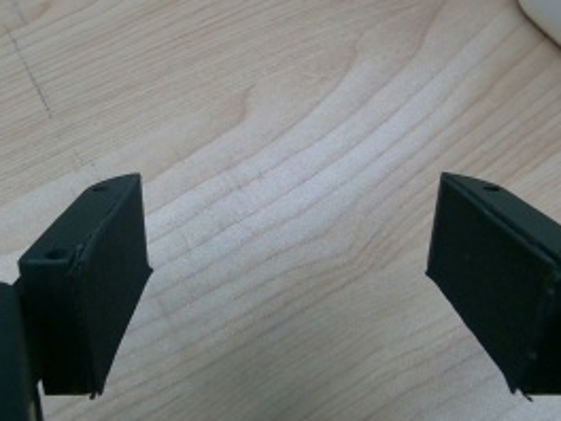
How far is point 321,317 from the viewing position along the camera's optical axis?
136 mm

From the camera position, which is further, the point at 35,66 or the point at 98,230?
the point at 35,66

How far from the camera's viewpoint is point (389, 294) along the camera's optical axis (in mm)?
140

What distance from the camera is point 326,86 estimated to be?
0.179m

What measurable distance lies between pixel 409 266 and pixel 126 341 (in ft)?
0.286

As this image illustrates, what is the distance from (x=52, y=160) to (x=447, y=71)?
15.4cm

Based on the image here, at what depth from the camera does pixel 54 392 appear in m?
0.076

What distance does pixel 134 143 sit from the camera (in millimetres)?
165

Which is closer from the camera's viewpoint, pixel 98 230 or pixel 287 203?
pixel 98 230

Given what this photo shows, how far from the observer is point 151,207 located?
152 mm

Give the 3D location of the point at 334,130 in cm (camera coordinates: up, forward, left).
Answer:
(2.9, 16.9, -1.9)

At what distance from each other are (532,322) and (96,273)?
7.2cm

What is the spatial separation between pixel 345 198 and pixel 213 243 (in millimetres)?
46

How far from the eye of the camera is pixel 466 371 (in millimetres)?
130

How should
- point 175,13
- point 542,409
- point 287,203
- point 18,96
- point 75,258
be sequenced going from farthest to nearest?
point 175,13, point 18,96, point 287,203, point 542,409, point 75,258

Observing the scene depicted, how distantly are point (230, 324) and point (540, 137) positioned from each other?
0.417 feet

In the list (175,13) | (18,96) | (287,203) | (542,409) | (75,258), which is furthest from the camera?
(175,13)

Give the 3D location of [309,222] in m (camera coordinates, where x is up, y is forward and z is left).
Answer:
(-0.004, 0.151, -0.009)

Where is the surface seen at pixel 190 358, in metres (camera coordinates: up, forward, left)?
(-0.042, 0.130, 0.026)

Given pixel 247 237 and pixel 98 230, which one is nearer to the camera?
pixel 98 230

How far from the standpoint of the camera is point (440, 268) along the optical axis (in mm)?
107

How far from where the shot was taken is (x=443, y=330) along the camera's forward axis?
136 millimetres

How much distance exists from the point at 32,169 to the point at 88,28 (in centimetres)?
7.4
